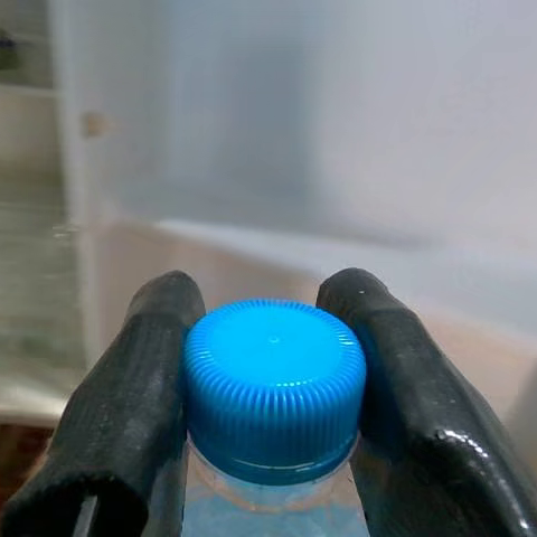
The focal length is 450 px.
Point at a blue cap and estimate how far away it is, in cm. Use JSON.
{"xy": [274, 368], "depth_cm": 6.7}
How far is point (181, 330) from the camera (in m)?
0.07
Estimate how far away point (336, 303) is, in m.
0.09
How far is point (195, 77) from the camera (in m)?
0.29
